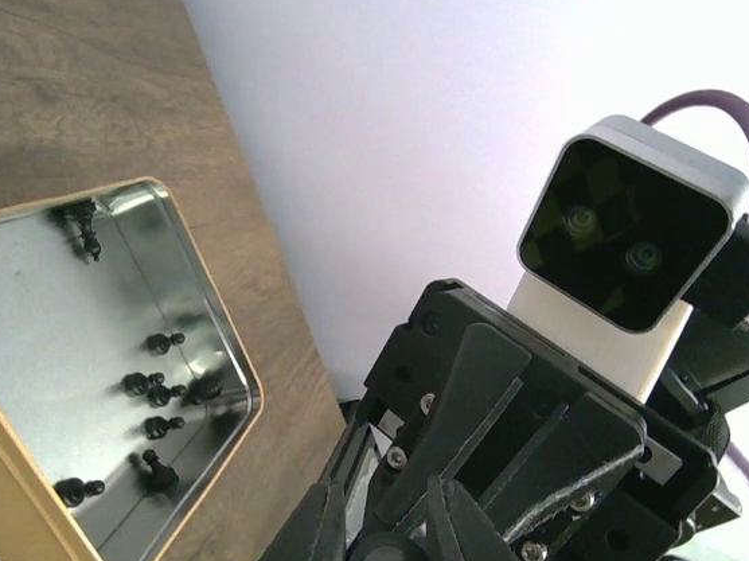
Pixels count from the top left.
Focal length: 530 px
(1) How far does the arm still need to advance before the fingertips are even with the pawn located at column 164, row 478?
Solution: 19.2 cm.
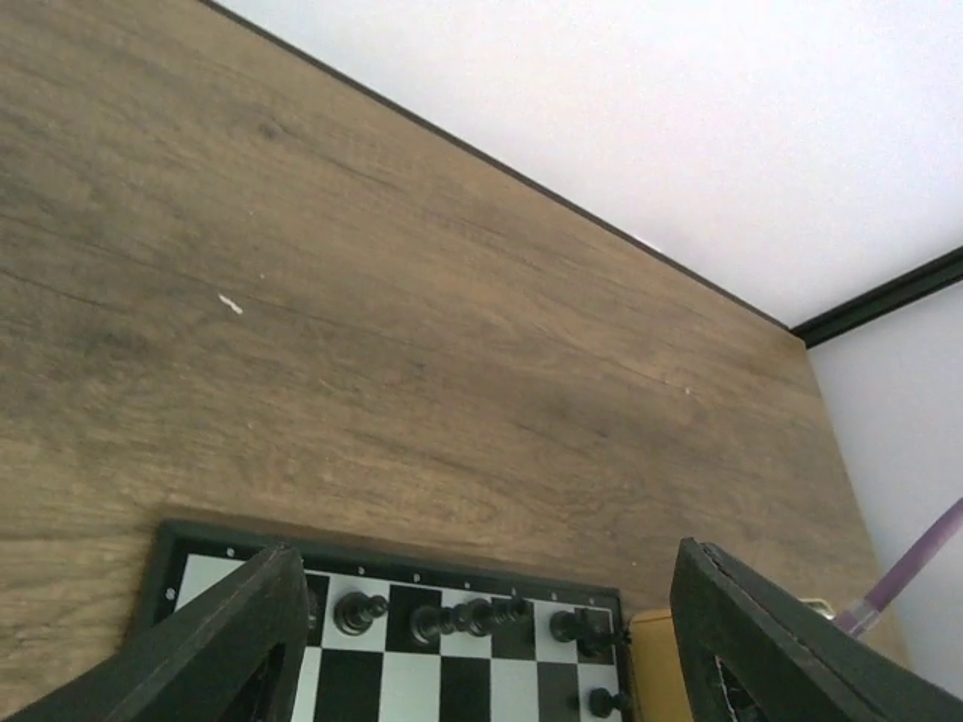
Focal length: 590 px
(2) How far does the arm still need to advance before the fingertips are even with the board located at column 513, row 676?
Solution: 14.5 cm.
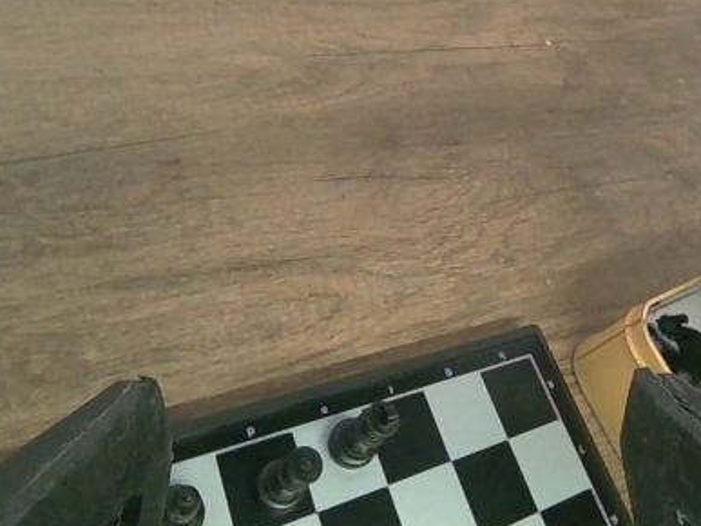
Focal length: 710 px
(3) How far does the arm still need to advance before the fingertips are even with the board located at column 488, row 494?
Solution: 14.1 cm.
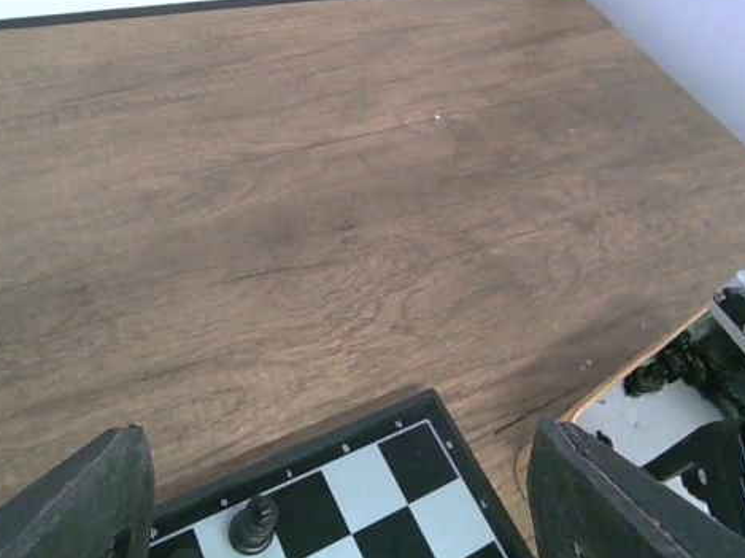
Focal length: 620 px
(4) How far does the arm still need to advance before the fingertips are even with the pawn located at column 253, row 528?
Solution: 11.4 cm.
